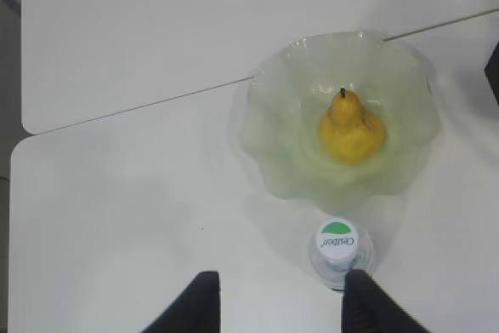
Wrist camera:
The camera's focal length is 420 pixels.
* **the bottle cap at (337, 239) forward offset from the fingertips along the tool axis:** 16.9 centimeters
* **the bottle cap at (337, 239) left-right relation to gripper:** right
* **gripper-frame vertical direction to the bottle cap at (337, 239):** down
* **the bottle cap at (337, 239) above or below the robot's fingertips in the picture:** above
